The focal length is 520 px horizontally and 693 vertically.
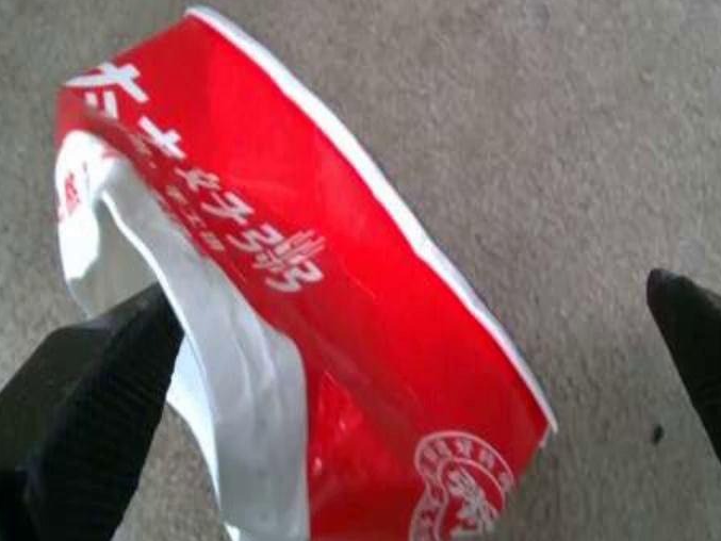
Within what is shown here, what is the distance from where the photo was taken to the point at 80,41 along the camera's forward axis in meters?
0.20

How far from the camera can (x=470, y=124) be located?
19.2 centimetres

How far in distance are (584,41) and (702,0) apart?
5.2 centimetres

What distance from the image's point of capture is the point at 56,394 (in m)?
0.08

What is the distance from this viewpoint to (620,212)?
0.608 feet

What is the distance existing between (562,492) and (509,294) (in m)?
0.05

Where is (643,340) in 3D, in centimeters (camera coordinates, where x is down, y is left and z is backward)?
(1.8, -9.8, -17.6)

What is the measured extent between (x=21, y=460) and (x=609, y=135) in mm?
192

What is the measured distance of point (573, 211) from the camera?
0.607 feet

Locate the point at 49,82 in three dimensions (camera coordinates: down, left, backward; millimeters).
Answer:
(-52, 114, -193)

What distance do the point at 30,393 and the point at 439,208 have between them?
0.437ft

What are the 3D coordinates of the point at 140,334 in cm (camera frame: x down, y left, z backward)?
(0.9, 4.2, -10.0)

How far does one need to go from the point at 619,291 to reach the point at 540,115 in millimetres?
56

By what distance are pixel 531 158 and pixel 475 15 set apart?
0.05 m

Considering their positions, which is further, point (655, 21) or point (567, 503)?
point (655, 21)

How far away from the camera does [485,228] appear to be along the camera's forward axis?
0.602ft

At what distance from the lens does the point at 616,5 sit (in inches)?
7.97

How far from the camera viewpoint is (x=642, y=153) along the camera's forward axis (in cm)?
19.0

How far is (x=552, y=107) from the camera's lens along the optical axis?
193mm
